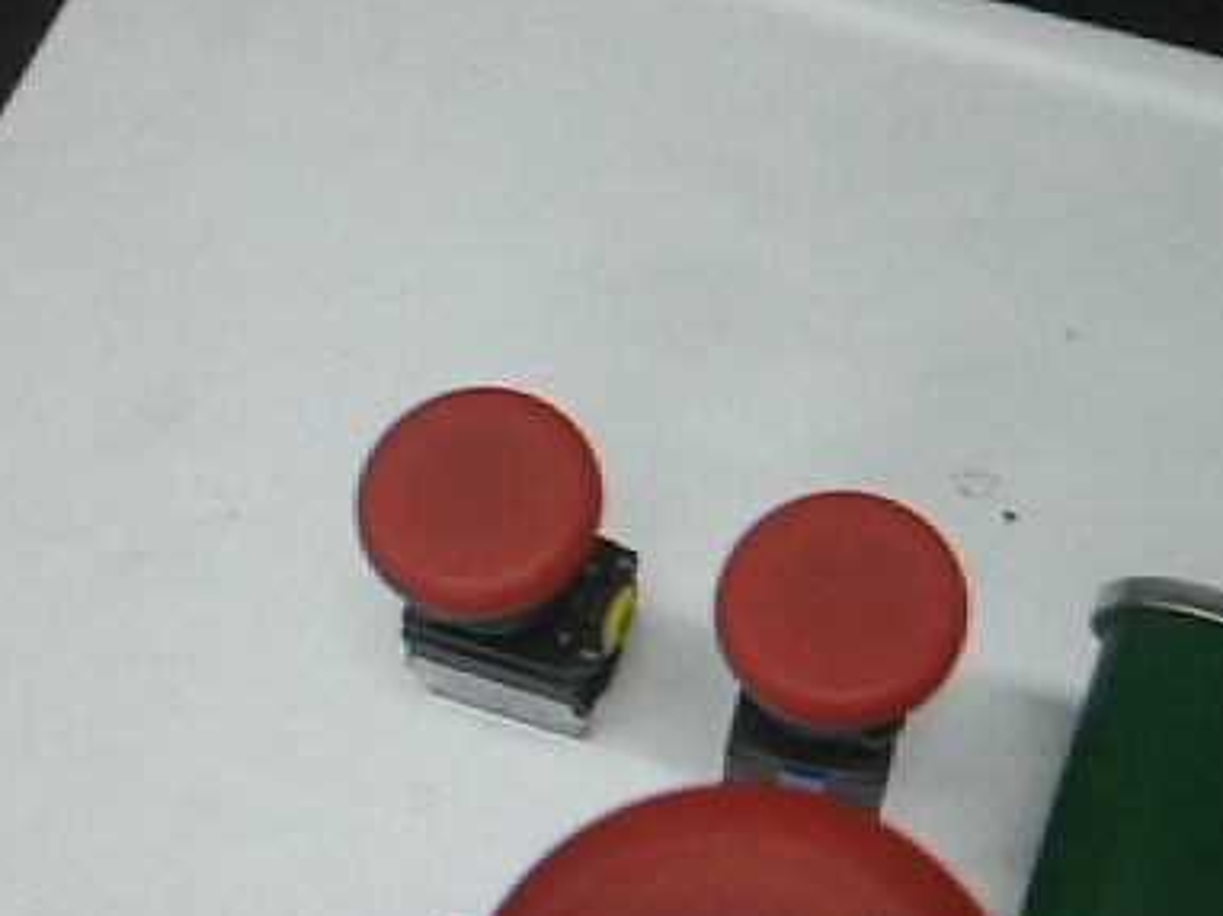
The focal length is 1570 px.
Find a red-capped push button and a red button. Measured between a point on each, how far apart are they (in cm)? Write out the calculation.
Red-capped push button: at (840, 603), depth ≈ 23.4 cm
Red button: at (485, 482), depth ≈ 24.2 cm
Offset across the image ≈ 5.7 cm
Depth offset = 24.2 - 23.4 = 0.8 cm
Distance = sqrt(offset across the image^2 + depth offset^2) = sqrt(5.7^2 + 0.8^2) = 5.8 cm
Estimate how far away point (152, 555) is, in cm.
31.9
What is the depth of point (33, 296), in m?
0.337
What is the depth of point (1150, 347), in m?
0.330
